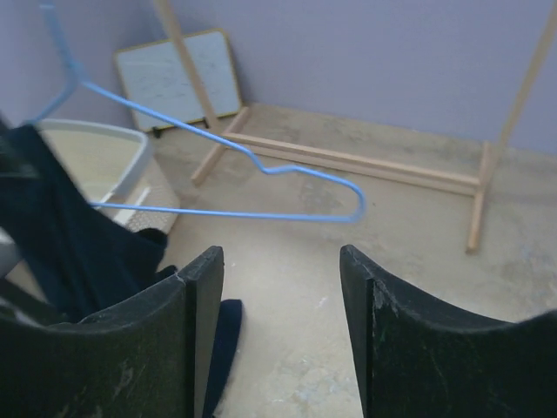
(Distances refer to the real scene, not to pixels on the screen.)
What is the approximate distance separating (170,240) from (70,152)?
0.33 metres

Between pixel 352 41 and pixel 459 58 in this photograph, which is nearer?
pixel 459 58

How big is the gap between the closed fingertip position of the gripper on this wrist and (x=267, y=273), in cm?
50.3

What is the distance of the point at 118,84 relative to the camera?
3.016 ft

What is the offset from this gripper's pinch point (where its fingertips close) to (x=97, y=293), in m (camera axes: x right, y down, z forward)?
(-0.192, 0.067, 0.201)

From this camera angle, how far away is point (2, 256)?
0.76 m

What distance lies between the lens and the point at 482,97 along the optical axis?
0.67m

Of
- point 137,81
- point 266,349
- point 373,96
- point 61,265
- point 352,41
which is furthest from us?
point 137,81

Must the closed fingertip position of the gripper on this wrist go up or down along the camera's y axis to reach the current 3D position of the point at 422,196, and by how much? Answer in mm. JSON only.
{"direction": "up", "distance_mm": 50}

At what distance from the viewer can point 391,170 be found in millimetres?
706

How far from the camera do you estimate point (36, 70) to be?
29.20 inches

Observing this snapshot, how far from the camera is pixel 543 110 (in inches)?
24.97

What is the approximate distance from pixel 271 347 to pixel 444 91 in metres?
0.61

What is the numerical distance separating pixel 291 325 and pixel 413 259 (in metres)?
0.24

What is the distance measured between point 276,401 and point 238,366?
0.08m

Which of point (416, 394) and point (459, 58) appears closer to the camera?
point (416, 394)

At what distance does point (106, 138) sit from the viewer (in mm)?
700

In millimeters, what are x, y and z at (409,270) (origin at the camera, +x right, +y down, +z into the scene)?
(218, 99, 593)

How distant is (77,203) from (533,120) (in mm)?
779

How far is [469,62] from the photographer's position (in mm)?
636

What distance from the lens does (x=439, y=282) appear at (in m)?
0.57

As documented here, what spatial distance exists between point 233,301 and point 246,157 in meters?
0.38

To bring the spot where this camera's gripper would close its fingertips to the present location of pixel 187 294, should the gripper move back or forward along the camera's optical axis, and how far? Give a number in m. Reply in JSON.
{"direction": "back", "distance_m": 0.056}

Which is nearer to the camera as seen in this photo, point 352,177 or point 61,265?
point 61,265

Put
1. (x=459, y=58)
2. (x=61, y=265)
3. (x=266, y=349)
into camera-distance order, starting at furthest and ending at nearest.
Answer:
1. (x=459, y=58)
2. (x=266, y=349)
3. (x=61, y=265)

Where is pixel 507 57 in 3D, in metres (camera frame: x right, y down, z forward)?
(0.398, -0.278, 0.600)

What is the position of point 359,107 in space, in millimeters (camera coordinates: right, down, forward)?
(184, -259, 832)
